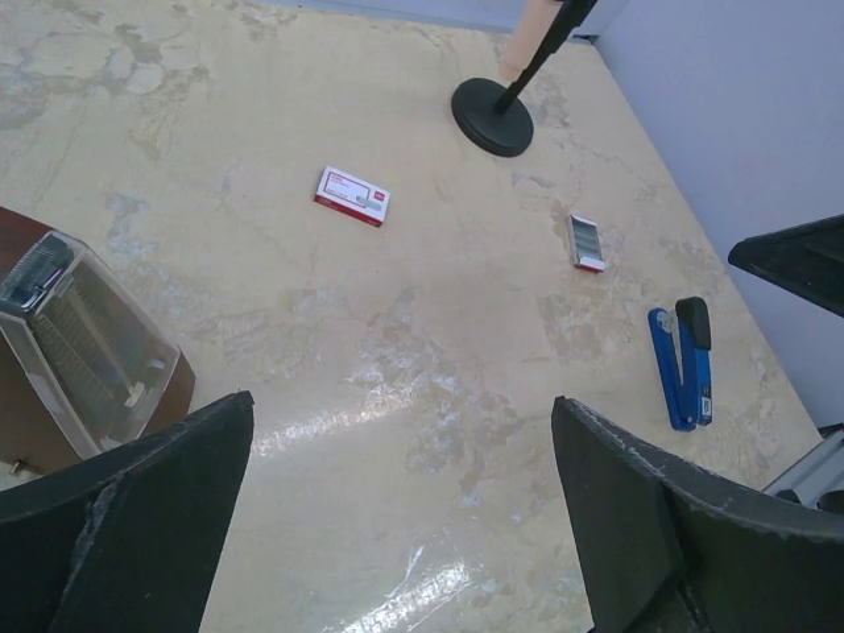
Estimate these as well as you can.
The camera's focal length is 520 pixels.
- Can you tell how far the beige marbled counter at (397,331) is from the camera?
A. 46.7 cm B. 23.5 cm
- A
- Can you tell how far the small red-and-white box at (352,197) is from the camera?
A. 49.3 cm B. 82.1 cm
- A
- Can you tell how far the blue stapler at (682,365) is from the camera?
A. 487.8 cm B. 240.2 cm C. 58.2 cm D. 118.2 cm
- C
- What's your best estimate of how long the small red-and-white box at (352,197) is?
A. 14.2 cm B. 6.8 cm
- B
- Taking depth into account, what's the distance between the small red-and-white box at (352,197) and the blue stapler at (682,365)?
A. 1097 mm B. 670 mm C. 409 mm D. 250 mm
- C
